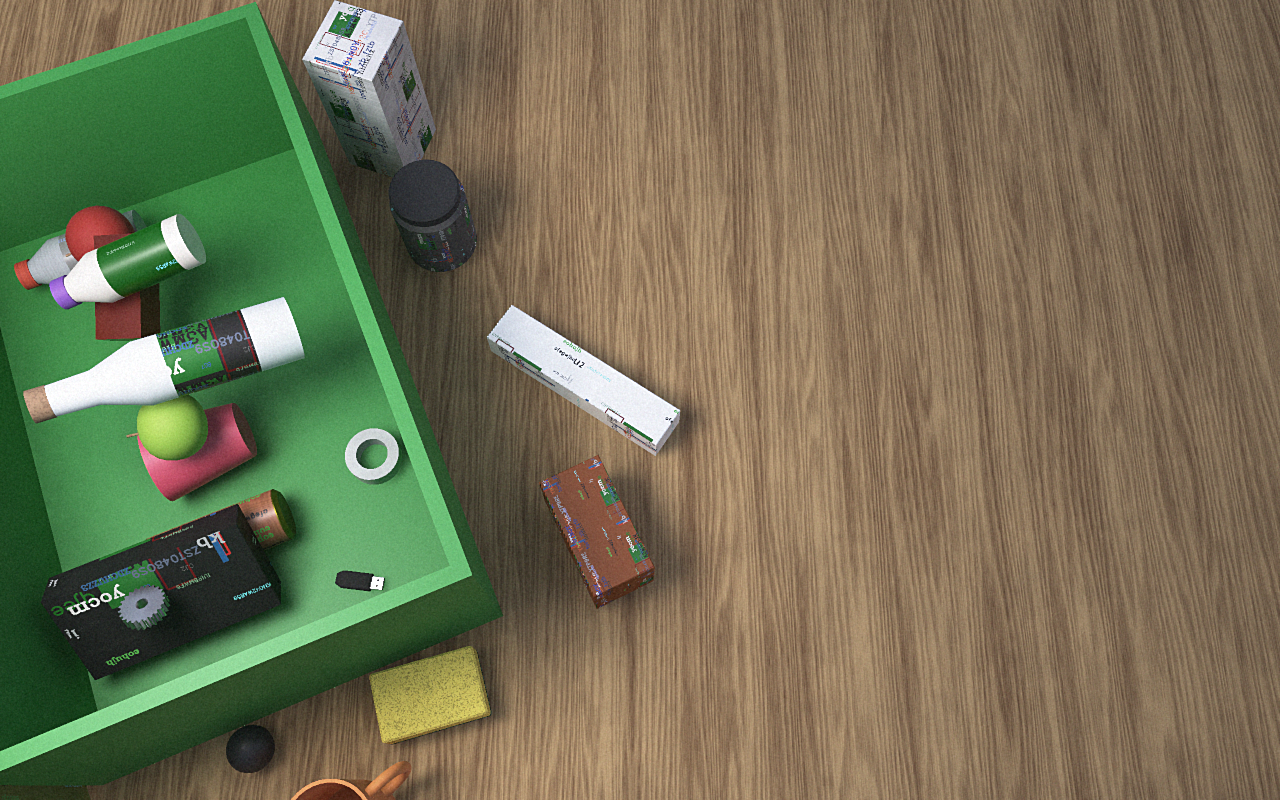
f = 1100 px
| distance between pixel <200, 739> and the box @ <597, 531> (centimeters) | 41.4 |
| camera-to-pixel <58, 562> distance (centimeters) | 108.8 |
| pixel <188, 399> observed depth (centimeters) | 101.6 |
| the ball @ <250, 749> z distance from camera (centimeters) | 99.6 |
| viewer distance to the cup @ <210, 459> (centimeters) | 106.3 |
| the bottle @ <131, 264>–the ball @ <250, 749> distance (centimeters) | 45.7 |
| pixel <1085, 129> vs the box @ <597, 531> nearer camera | box @ <597, 531> |
| camera depth of the bottle @ <131, 264> (centimeters) | 101.2 |
